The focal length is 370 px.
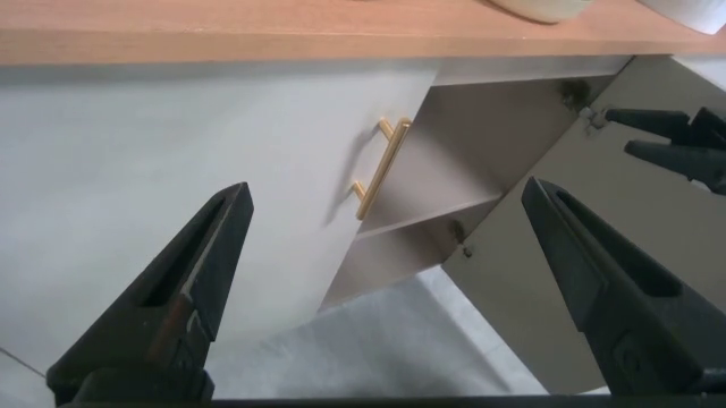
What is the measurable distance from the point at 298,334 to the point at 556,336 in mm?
572

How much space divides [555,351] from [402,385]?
352mm

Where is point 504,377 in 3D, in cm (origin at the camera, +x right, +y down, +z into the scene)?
(37.4, 44.7, 96.3)

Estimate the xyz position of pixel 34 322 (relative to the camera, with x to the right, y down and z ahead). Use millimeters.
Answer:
(-280, 98, 313)

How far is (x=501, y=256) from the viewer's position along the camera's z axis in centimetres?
81.5

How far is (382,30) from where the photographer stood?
0.234 m

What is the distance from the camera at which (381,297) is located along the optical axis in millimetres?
1001

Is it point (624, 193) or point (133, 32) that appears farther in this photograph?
point (624, 193)

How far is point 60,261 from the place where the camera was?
10.54 inches

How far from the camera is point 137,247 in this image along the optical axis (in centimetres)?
29.9

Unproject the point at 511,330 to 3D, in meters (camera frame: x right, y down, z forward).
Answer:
(0.352, 0.289, 0.866)

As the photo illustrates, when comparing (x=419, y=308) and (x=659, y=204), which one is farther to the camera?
(x=419, y=308)

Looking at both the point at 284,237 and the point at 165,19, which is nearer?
the point at 165,19

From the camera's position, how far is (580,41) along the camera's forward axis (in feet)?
1.098

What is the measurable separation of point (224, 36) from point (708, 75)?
0.605m

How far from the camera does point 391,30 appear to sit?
23.7cm

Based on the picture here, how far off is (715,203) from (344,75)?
0.576 metres

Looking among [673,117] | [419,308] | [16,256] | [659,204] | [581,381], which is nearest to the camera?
[16,256]

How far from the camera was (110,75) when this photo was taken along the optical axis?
0.178 meters

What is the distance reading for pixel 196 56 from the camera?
18.7cm

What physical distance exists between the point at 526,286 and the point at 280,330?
526mm

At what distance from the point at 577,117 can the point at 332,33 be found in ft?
1.785

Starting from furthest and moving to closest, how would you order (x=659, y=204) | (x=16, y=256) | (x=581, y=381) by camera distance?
(x=581, y=381)
(x=659, y=204)
(x=16, y=256)
